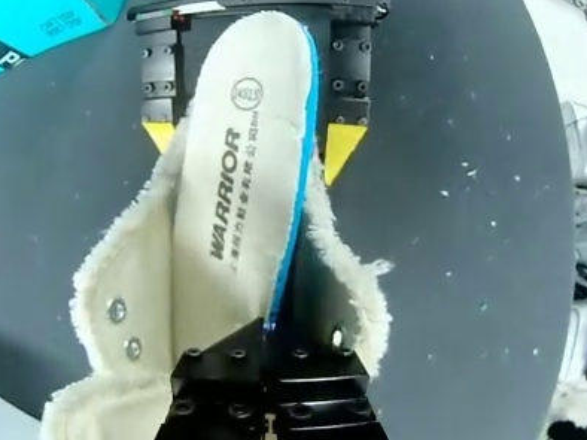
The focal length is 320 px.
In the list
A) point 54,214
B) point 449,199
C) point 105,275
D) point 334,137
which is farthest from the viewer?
point 54,214

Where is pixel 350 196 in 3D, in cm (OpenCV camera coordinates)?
(3.3, -1.4, 18.1)

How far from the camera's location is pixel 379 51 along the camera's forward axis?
18.8cm

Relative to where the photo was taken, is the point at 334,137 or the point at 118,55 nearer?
the point at 334,137

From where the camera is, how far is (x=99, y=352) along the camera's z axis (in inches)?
3.25

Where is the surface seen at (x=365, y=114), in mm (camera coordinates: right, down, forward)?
(35, -51, 144)

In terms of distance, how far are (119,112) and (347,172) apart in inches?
6.69

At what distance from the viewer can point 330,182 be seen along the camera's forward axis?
16.8cm

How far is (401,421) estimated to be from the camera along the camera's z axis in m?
0.165

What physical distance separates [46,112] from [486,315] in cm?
38.2

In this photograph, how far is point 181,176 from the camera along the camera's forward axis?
13.0 cm

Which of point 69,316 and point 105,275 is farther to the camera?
point 69,316

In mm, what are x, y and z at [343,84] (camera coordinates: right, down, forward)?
(25, -65, 140)

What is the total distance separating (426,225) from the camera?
0.176 m

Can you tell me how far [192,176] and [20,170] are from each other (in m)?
0.224

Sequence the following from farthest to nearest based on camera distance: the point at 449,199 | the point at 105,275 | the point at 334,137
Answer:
1. the point at 449,199
2. the point at 334,137
3. the point at 105,275

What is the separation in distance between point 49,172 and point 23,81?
0.140m

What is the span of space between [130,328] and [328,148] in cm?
12.2

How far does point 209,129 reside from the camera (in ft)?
0.420

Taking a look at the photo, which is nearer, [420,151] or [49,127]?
[420,151]

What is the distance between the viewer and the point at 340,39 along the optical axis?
5.16 inches

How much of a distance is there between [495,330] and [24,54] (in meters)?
0.490

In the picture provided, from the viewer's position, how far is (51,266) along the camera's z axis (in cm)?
19.4
